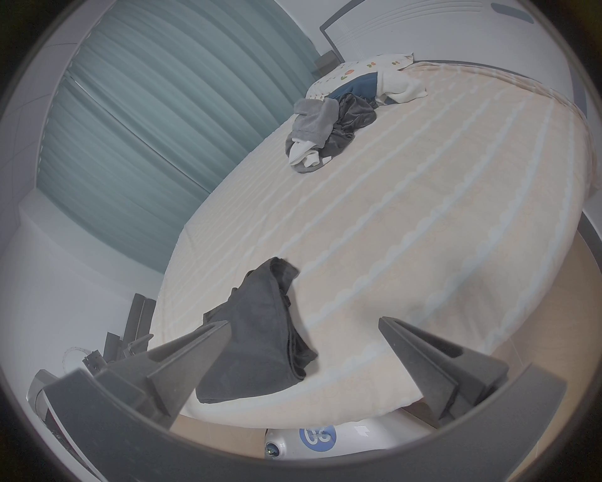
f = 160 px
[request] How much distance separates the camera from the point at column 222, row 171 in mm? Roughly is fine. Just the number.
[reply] 1464
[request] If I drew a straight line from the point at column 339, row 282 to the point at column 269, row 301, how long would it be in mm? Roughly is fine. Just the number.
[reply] 114
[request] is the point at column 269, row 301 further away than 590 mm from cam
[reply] no
